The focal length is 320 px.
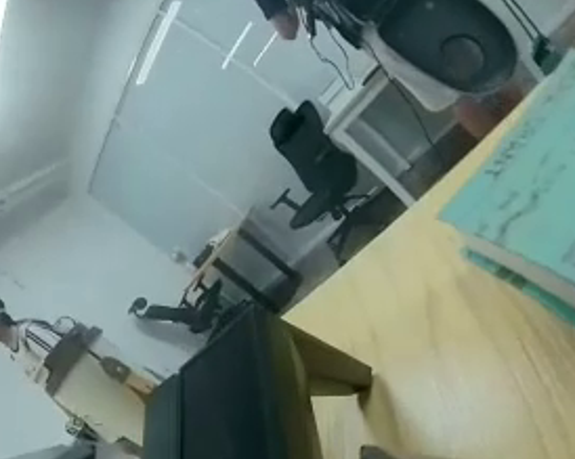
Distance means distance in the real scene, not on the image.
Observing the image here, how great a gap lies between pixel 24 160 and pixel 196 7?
228.6cm

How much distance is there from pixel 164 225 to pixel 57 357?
10.809 feet

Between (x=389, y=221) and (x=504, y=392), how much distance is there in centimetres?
213.1

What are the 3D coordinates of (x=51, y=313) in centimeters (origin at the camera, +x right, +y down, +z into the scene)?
(-219.8, 71.7, 236.9)

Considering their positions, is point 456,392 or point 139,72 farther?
point 139,72

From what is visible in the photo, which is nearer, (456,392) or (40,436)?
(456,392)

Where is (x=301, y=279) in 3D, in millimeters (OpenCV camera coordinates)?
(121, 417, 2670)

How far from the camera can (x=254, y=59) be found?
8.030 ft

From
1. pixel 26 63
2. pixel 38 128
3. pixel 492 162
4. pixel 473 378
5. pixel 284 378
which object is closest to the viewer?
pixel 284 378

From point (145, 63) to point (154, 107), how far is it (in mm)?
405

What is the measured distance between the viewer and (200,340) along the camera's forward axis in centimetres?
314.0

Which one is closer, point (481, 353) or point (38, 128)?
point (481, 353)

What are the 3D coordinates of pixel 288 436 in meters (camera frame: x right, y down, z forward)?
(0.003, 0.073, 0.098)

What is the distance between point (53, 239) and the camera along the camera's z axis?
2.835m

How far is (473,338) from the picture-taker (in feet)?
0.520

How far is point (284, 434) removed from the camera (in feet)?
0.320

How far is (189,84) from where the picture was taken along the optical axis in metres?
2.624

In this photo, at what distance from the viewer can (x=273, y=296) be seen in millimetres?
2862

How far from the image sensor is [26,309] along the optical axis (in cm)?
224.7

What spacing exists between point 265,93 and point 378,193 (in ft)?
3.894

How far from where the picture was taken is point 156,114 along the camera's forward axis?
2787 millimetres

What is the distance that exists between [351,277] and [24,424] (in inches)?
113.33

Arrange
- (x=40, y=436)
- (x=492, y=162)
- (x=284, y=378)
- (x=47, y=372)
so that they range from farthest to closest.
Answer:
1. (x=40, y=436)
2. (x=47, y=372)
3. (x=492, y=162)
4. (x=284, y=378)
